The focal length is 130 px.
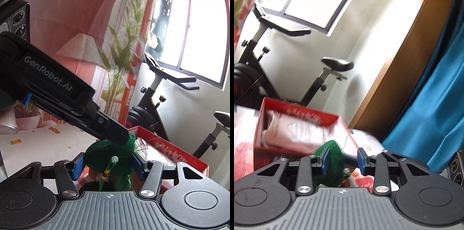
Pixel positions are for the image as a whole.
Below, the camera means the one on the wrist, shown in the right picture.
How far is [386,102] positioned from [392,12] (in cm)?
76.6

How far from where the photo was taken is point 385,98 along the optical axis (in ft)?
2.756

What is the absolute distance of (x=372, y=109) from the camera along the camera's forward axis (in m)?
0.849

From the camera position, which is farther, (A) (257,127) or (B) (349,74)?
(B) (349,74)

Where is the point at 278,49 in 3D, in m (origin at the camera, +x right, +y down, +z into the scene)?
(-0.592, -0.564, 0.913)

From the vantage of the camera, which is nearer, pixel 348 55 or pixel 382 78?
pixel 382 78

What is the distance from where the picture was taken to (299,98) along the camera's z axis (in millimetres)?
1220

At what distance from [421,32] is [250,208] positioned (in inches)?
39.60

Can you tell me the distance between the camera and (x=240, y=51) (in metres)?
0.717

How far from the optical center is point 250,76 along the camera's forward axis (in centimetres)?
68.6

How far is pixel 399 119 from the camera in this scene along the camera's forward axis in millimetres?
955

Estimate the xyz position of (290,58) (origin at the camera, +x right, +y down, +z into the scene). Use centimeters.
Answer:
(-50.5, -49.5, 100.0)

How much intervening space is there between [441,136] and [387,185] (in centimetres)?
55.1

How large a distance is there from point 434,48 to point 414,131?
689mm

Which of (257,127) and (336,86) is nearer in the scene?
(257,127)

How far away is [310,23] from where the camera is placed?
3.318 ft

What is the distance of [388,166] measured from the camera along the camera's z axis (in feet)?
0.301

